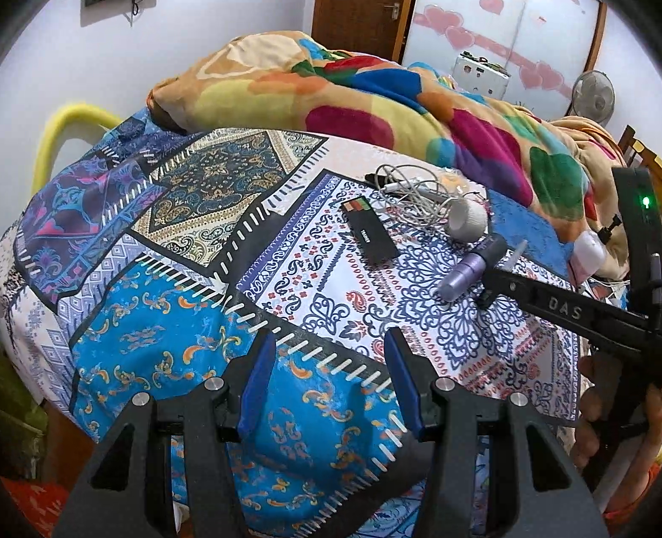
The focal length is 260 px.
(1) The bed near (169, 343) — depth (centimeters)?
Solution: approx. 14.8 cm
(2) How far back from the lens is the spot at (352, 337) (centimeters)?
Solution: approx. 16.7 cm
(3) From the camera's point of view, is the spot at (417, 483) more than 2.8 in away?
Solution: yes
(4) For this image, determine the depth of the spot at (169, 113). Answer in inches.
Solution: approx. 16.0 in
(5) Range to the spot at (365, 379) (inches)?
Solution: approx. 6.0 in
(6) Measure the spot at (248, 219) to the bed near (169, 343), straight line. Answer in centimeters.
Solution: approx. 12.4 cm
